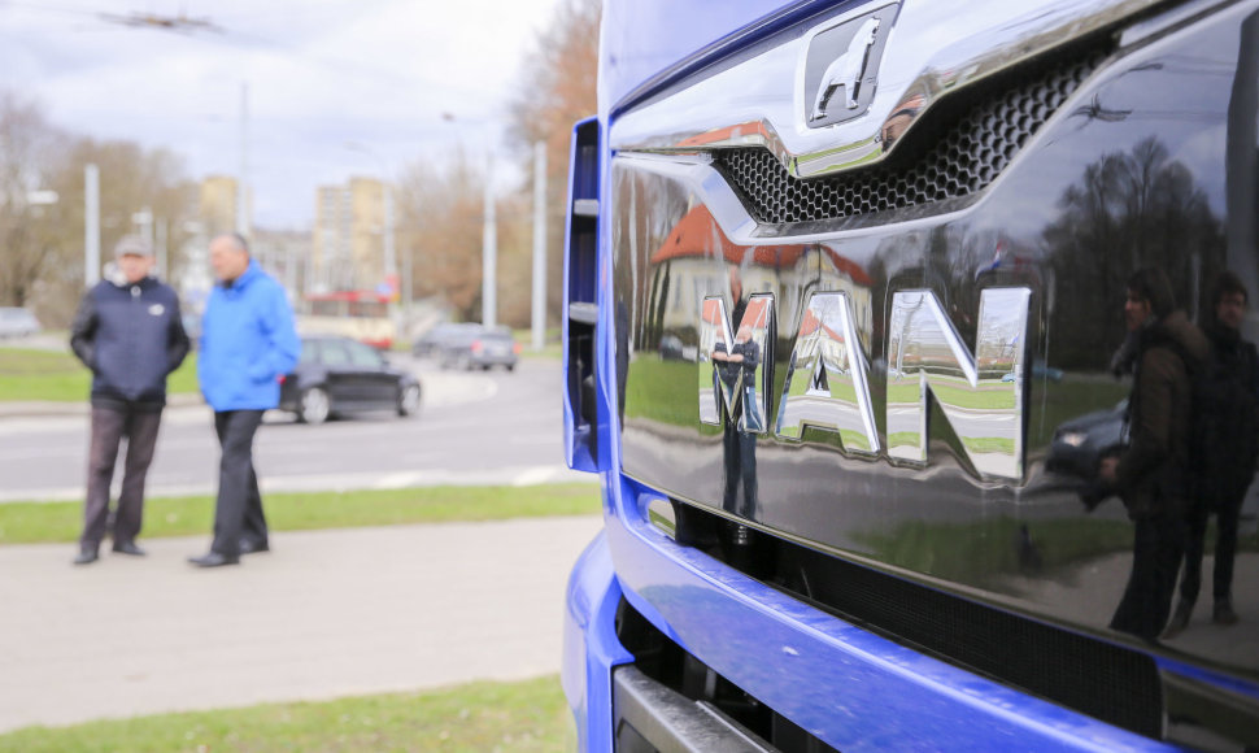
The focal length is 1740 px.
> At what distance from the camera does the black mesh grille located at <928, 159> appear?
3.43 m
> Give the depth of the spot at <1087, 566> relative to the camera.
3.21 m
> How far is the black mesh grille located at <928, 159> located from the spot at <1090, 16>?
0.42 m
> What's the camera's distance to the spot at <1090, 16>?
3.20 m
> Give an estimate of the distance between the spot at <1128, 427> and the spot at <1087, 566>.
0.27 m
